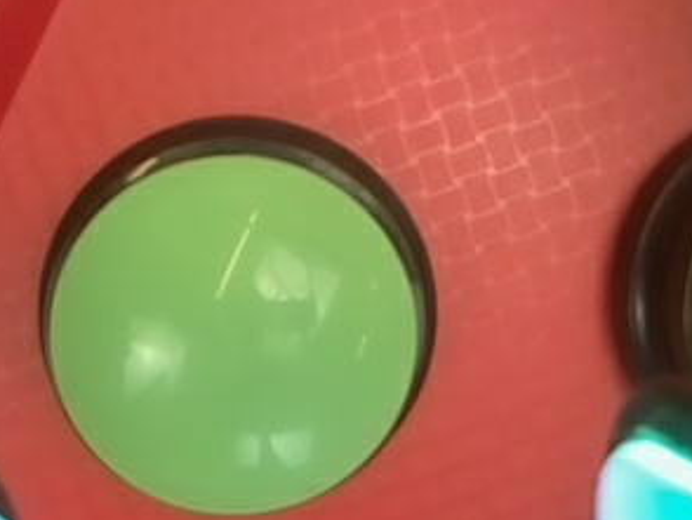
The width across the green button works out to 6.8 centimeters.
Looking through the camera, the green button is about 14.2 centimeters away.
